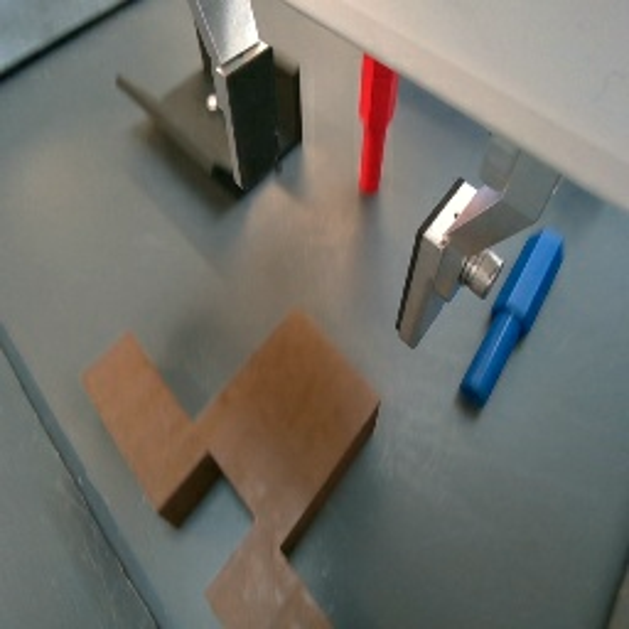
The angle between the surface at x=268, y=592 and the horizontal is 2°.
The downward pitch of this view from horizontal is 57°.
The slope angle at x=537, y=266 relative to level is 4°.
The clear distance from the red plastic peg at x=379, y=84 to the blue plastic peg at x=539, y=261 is 3.8 inches.
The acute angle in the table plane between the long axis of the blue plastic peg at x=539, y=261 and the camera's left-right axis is 50°.
